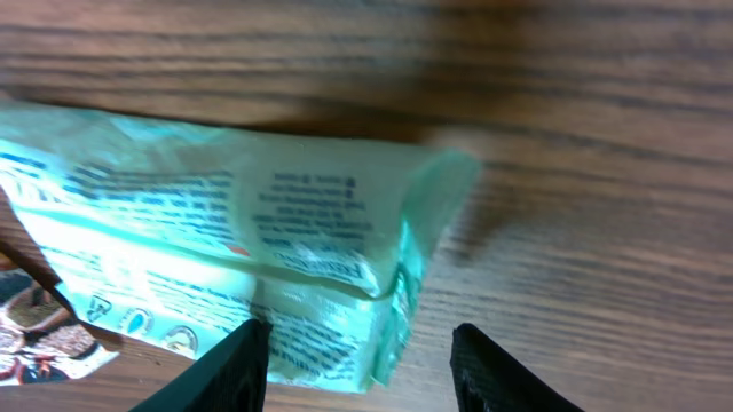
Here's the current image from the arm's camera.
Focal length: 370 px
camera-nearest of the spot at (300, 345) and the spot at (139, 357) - the spot at (300, 345)
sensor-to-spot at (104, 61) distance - 9.3 centimetres
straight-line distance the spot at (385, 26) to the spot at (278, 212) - 4.4 centimetres
